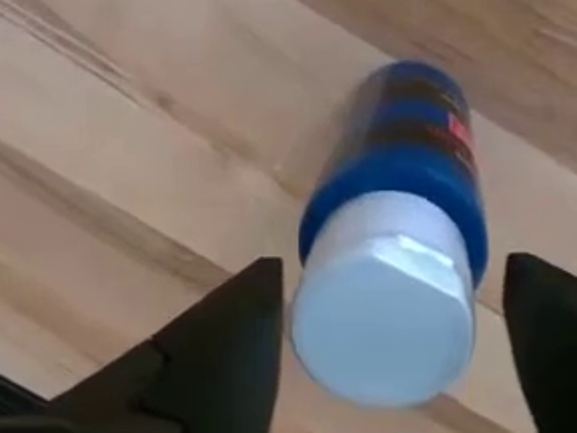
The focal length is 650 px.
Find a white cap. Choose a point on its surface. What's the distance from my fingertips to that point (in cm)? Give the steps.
Where the fingertips would meet: at (404, 277), depth ≈ 10.9 cm
White cap: at (381, 309), depth ≈ 9.2 cm
Forward = object depth - fingertip depth = 9.2 - 10.9 = -1.7 cm
Right of the fingertips ≈ -0.5 cm
Down from the fingertips ≈ 0.2 cm
Total distance = √(forward² + right² + down²) = √((-1.7)² + (-0.5)² + 0.2²) = 1.8 cm
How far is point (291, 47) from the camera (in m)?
0.18
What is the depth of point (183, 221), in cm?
21.1
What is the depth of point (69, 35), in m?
0.19
